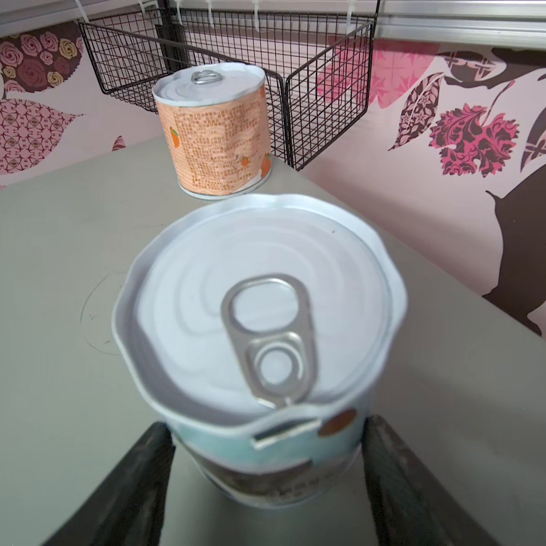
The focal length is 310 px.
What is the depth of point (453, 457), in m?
0.102
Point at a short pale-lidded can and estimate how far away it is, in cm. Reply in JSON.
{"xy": [210, 99], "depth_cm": 17.7}
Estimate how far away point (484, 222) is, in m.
0.381
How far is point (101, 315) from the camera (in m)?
0.157
